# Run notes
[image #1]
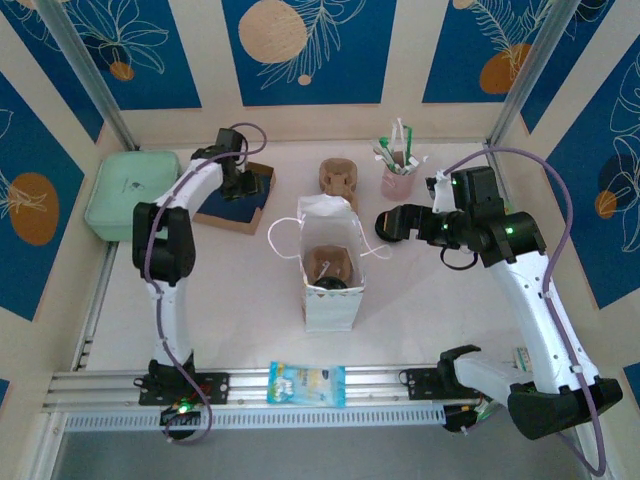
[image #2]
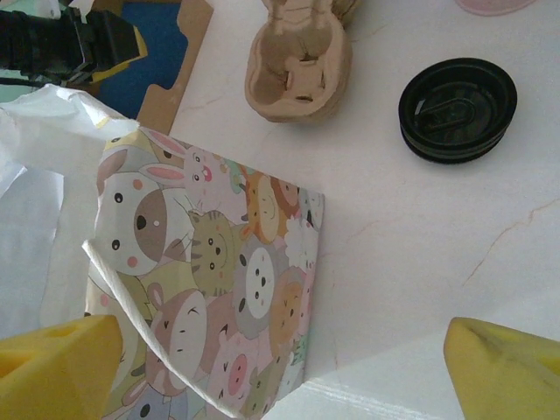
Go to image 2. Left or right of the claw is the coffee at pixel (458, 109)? The coffee at pixel (458, 109) is positioned to the gripper's right.
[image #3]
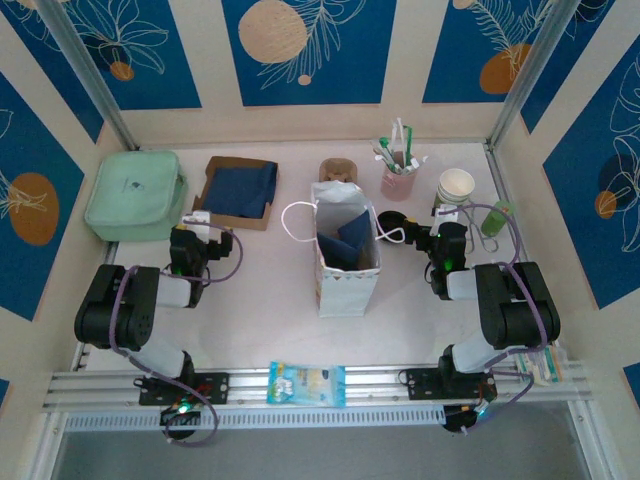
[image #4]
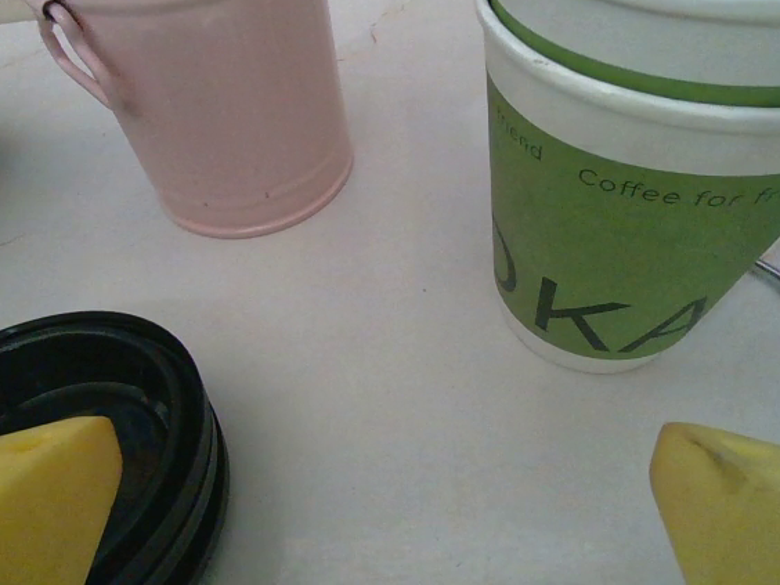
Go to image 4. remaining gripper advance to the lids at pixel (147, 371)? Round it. Looking down the gripper's axis, the fingertips are behind the lids at pixel (147, 371) by 5 cm.
